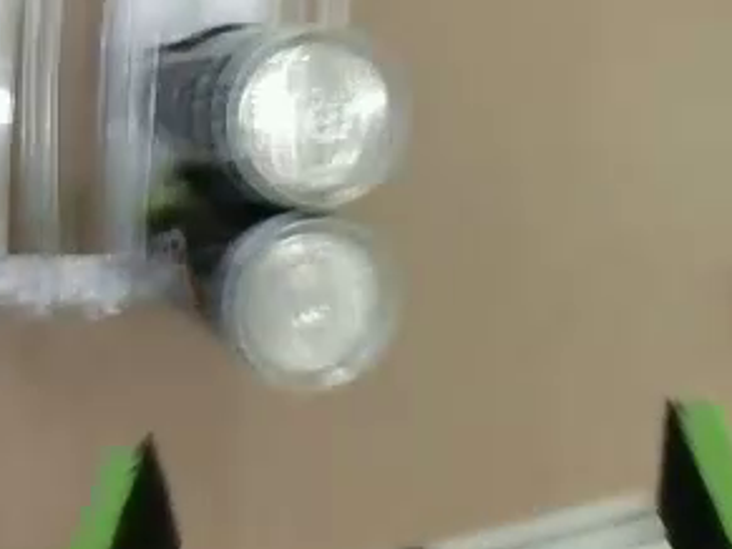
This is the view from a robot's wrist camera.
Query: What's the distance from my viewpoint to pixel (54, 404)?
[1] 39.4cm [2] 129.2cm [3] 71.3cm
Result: 1
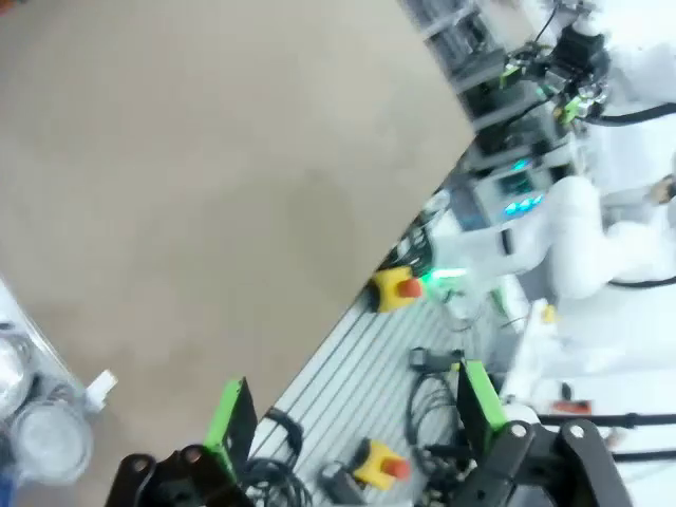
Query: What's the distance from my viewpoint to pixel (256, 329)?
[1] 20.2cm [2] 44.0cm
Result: 2
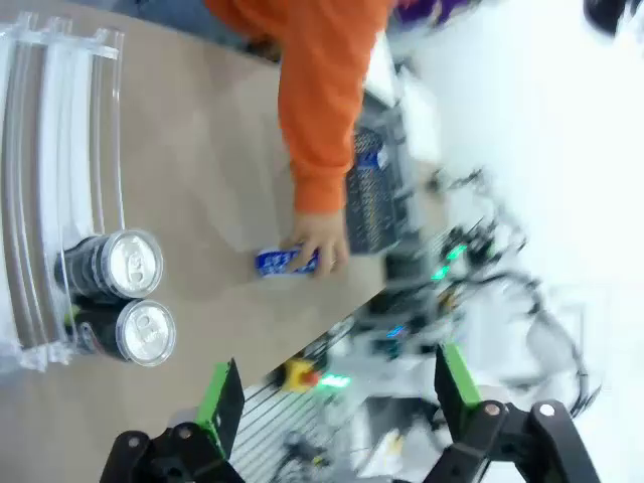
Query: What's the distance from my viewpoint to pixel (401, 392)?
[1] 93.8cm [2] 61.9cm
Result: 1
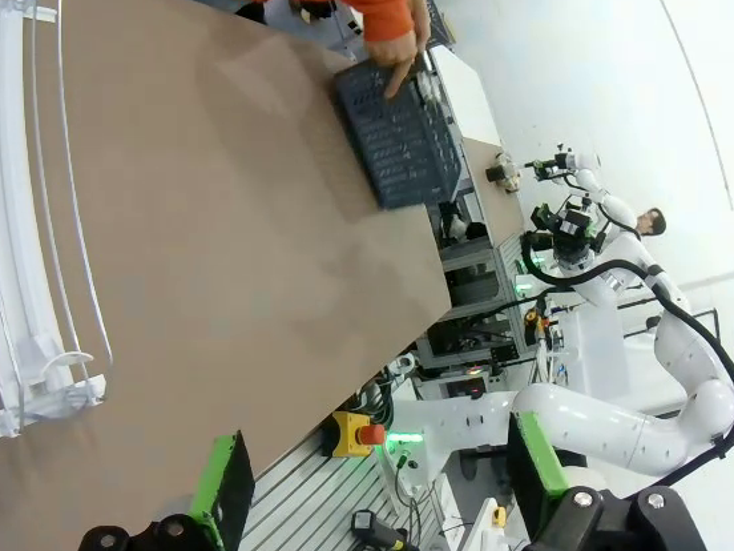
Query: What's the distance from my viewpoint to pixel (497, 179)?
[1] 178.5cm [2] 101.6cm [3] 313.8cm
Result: 3
